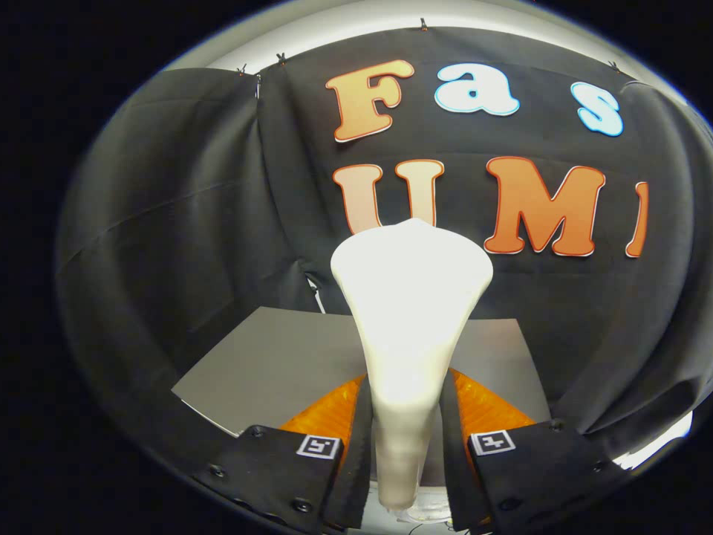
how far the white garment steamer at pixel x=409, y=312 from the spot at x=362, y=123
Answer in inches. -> about 31.3 in
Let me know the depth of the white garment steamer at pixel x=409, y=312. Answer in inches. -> about 5.0 in
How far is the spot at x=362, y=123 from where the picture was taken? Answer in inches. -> about 26.7 in
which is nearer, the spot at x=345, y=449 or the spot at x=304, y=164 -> the spot at x=345, y=449
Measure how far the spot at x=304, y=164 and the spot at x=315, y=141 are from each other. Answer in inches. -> about 4.5 in
